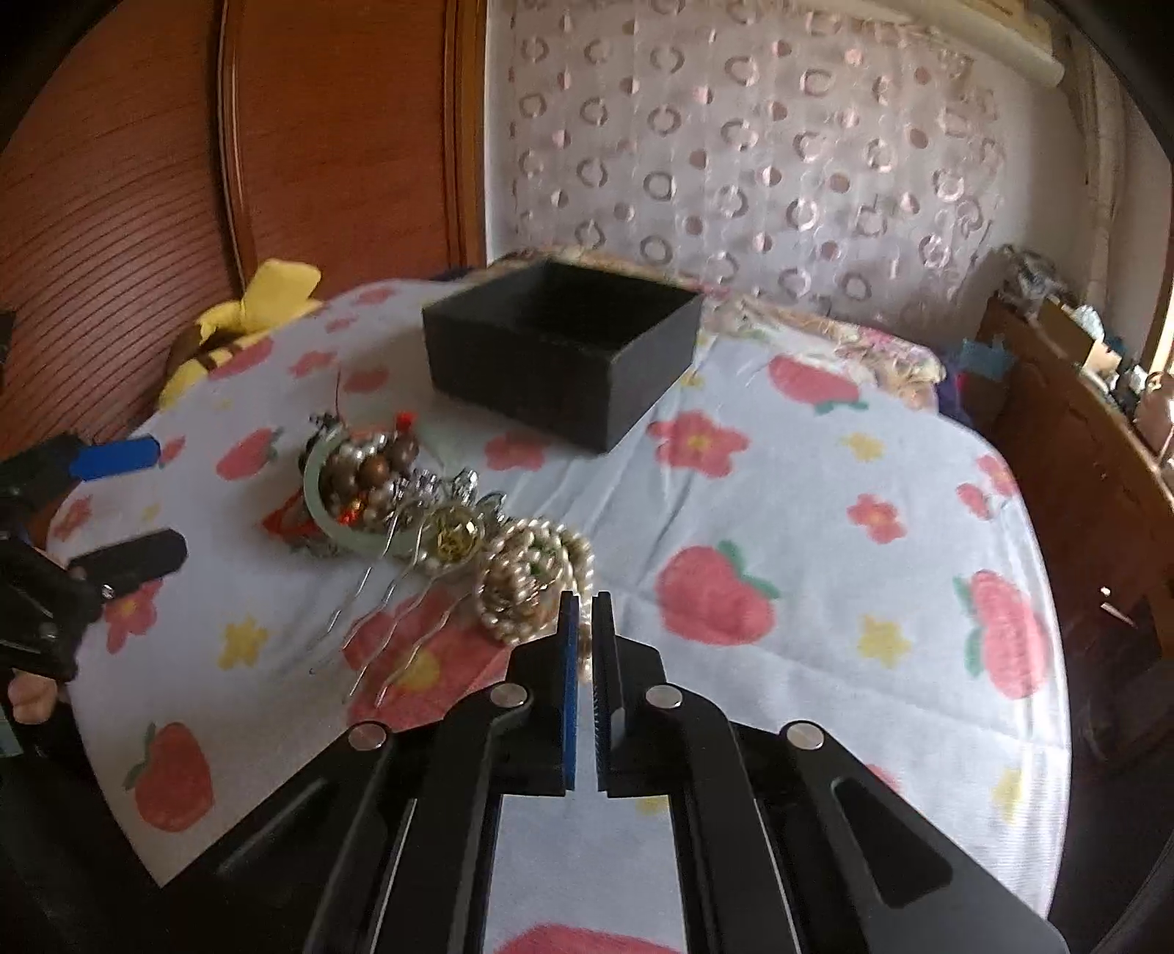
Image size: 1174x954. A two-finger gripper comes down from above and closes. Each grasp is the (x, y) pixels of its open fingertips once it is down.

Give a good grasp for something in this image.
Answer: [[363, 591], [453, 472]]

